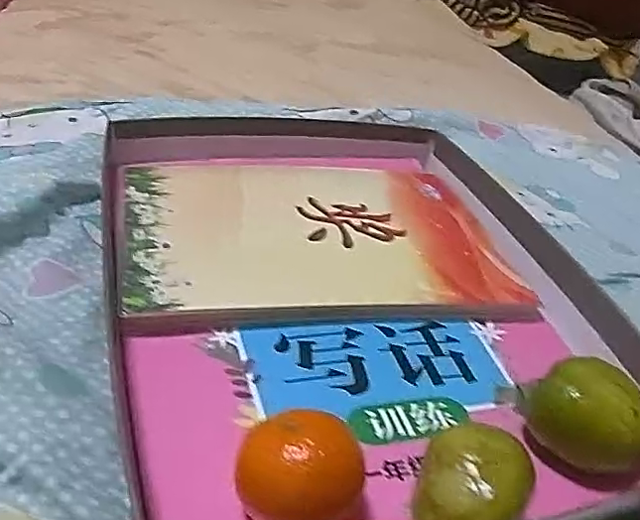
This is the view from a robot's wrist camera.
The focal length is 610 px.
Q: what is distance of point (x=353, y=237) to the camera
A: 31.7 cm
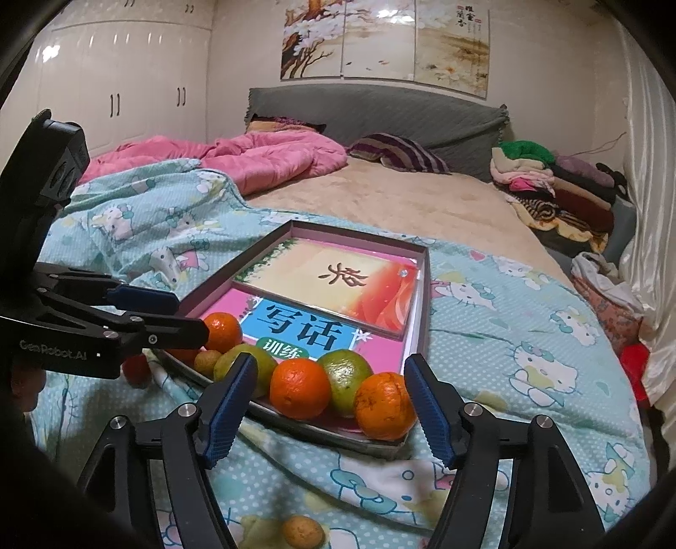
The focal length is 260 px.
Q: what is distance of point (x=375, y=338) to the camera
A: 24.9 cm
